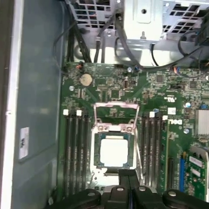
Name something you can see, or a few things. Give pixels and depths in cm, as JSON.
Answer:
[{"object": "metal bracket", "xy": [116, 103], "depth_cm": 28.5}]

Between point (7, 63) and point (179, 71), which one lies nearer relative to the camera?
point (7, 63)

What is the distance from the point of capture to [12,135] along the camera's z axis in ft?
0.46

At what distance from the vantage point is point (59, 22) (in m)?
0.28

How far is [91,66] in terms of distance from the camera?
0.29m

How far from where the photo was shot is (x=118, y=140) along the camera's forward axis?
277mm

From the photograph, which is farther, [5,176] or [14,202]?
[14,202]

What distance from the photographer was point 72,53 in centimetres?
31.0

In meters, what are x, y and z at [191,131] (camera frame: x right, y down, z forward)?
(0.147, 0.046, 0.281)

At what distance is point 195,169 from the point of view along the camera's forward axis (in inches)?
9.20

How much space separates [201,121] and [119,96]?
0.462 ft

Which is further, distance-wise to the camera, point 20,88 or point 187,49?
point 187,49

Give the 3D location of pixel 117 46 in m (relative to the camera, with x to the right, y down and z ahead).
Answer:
(0.024, -0.103, 0.307)

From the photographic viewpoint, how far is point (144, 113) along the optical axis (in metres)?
0.27

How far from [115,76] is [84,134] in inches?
4.27

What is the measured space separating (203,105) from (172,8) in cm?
15.8

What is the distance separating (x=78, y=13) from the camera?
0.26 meters

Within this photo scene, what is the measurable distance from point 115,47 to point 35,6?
0.14 metres
